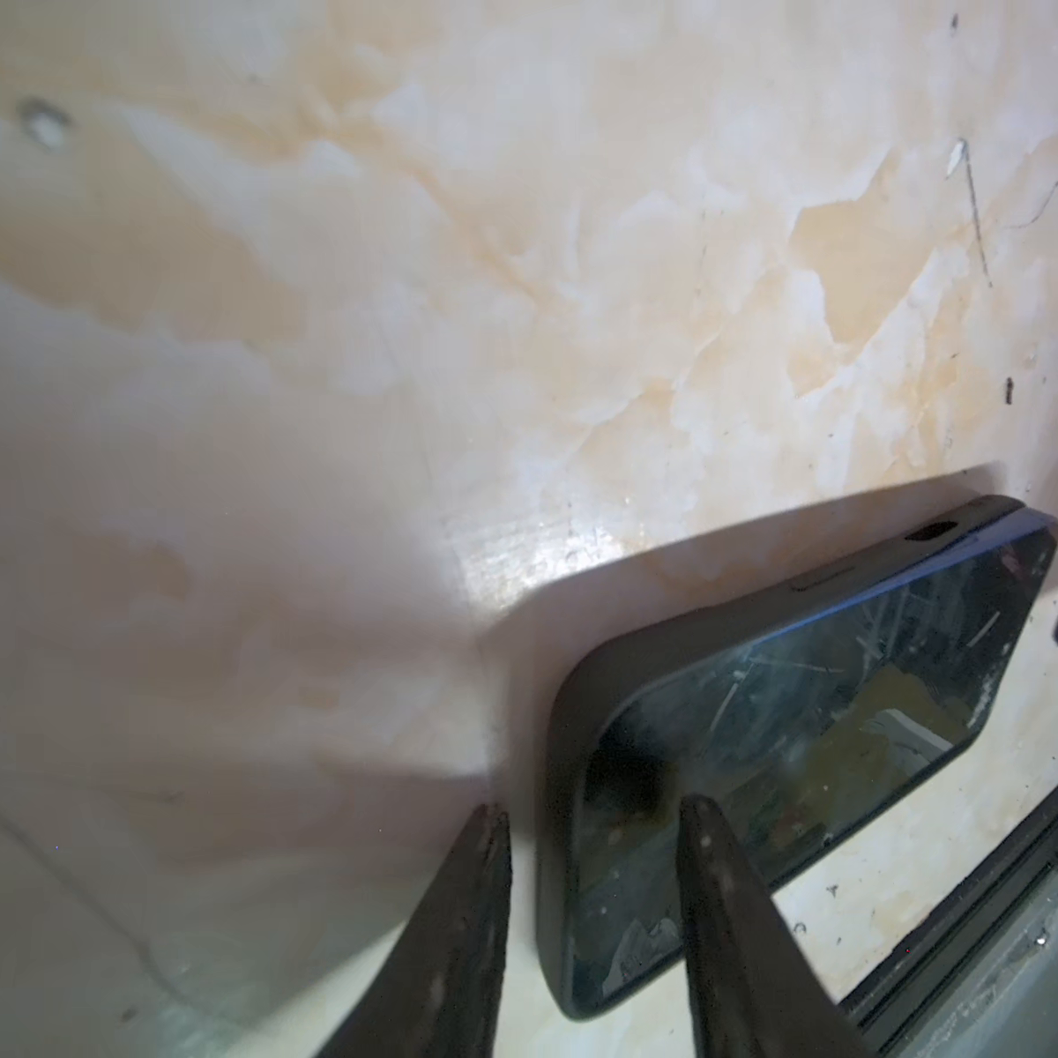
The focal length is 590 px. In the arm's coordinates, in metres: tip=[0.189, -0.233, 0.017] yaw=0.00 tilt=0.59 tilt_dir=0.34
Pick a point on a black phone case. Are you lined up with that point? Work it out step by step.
Black phone case: at (555, 826)
Where the gripper would land: (584, 847)
Gap right in the picture ≈ -0.005 m
Gap up in the picture ≈ 0.004 m
Picture right, in the arm's axes = (cos(yaw), sin(yaw)) = (cos(0.00), sin(0.00)) = (1.000, 0.000)
Picture up, in the arm's axes = (-sin(yaw), cos(yaw)) = (0.000, 1.000)
Move = gap right × picture right + gap up × picture up = -0.005 × (1.000, 0.000) + 0.004 × (0.000, 1.000) = (-0.005, 0.004) m
Target = tip + move = (0.189, -0.233) + (-0.005, 0.004) = (0.184, -0.229) m
Distance to move = √((-0.005)² + 0.004²) = 0.006 m
Lined up (within 0.02 m)? 0.006 < 0.02, so yes
